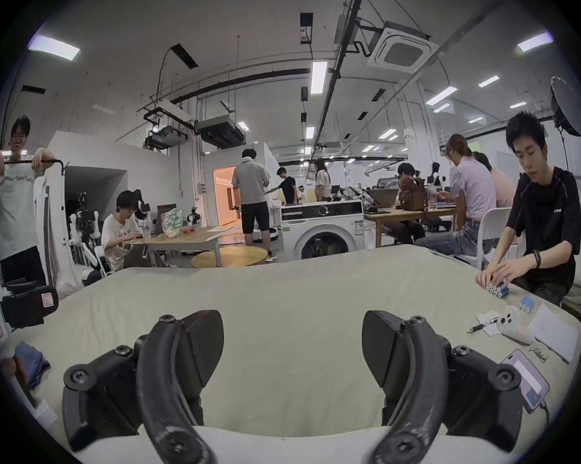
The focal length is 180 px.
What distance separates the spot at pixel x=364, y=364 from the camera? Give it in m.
0.262 m.
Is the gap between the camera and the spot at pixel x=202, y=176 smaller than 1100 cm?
Yes.
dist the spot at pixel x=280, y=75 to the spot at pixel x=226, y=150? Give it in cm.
361.5 cm.
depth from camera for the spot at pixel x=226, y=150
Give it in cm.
579.1 cm.
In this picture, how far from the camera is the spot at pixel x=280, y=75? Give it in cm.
283.9 cm.
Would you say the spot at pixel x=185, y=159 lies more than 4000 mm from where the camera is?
Yes.
